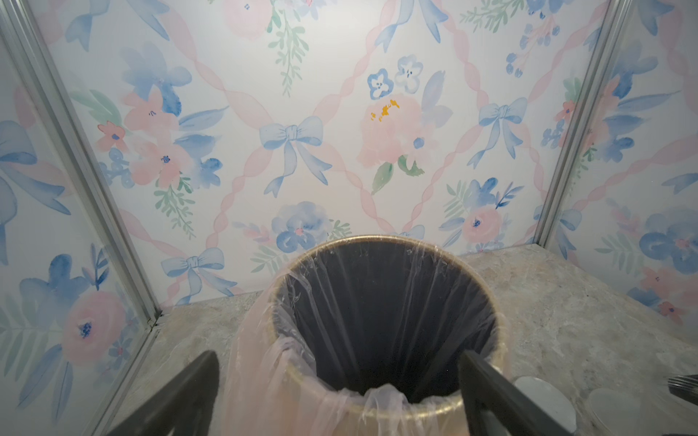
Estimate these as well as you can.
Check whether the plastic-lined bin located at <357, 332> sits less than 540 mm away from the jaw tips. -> yes
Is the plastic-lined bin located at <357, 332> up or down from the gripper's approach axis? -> down
